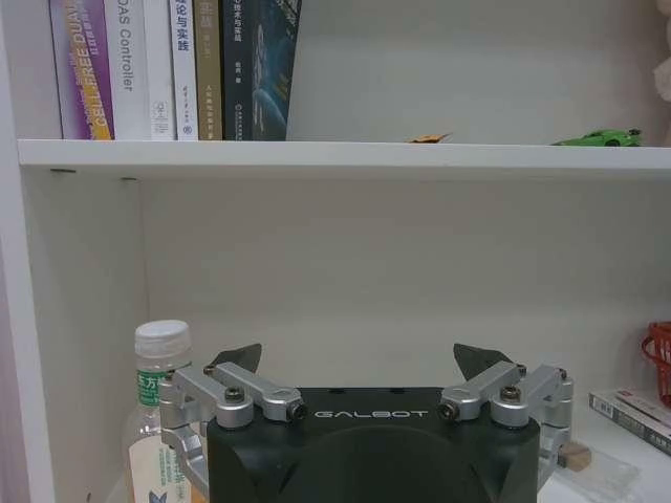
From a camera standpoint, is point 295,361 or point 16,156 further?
point 295,361

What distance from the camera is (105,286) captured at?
1.383 ft

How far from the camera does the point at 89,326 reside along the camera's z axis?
15.24 inches

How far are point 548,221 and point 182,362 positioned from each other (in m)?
0.523

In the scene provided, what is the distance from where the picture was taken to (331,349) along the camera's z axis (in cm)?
58.4

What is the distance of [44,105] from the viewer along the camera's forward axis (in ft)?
1.061

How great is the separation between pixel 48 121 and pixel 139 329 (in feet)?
0.602

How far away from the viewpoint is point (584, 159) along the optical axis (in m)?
0.340

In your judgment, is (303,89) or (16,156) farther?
(303,89)

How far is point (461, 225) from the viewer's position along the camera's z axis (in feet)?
1.906

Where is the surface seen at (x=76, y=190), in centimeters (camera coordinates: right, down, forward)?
(-23.1, -5.9, 36.4)

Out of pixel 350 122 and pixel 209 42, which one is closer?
pixel 209 42

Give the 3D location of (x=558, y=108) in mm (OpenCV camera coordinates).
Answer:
(309, -207, 572)

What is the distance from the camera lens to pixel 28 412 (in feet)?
1.029

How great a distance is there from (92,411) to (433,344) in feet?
1.403

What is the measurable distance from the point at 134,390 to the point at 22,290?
0.235 meters

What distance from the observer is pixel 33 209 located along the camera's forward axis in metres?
0.304

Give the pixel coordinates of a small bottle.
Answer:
(157, 419)
